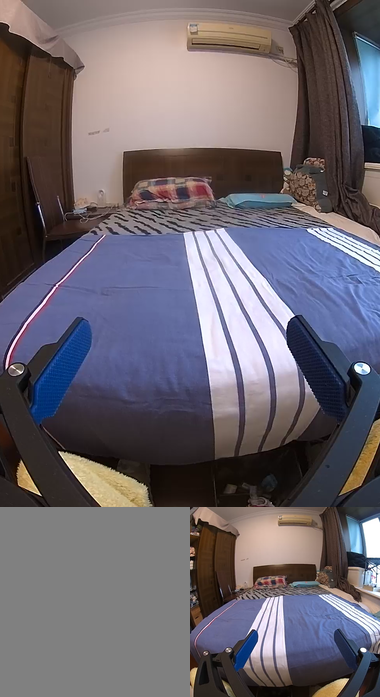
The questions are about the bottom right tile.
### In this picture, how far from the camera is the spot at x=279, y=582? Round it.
71 in

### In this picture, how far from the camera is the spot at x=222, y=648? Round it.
14 in

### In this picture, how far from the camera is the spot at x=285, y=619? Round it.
24 in

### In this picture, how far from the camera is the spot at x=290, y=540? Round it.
77 in

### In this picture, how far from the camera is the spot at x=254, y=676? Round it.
13 in

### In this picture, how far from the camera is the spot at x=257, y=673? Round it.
12 in

